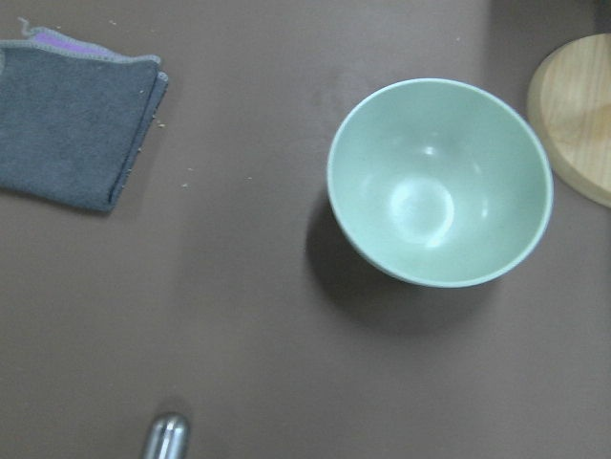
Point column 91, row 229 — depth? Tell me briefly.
It's 29.1 cm away.
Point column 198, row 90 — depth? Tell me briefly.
It's 32.8 cm away.
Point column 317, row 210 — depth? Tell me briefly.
It's 30.0 cm away.
